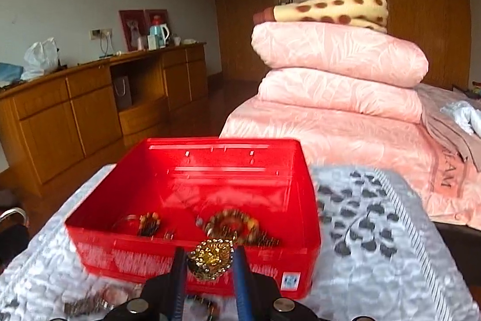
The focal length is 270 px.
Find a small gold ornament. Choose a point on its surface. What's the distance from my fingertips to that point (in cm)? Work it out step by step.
Where the fingertips would meet: at (211, 259), depth ≈ 12.9 cm
Small gold ornament: at (209, 259), depth ≈ 12.6 cm
Ahead = object depth − fingertip depth = 12.6 − 12.9 = -0.3 cm
Right of the fingertips ≈ -0.1 cm
Down from the fingertips ≈ -0.1 cm
Straight-line distance = √(ahead² + right² + down²) = √((-0.3)² + (-0.1)² + (-0.1)²) = 0.3 cm
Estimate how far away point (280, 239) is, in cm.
30.1
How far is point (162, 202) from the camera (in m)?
0.393
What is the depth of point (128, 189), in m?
0.378
